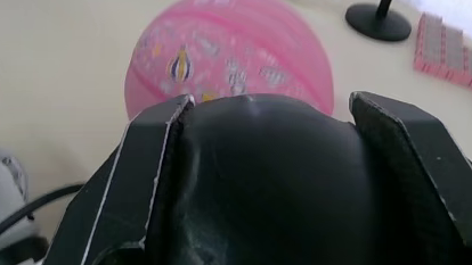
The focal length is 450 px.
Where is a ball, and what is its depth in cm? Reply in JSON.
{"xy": [227, 56], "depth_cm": 30.8}
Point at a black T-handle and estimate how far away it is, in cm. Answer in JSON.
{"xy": [265, 231], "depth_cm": 6.2}
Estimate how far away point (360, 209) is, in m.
0.065
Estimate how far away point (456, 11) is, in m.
0.762
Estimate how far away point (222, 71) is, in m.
0.306
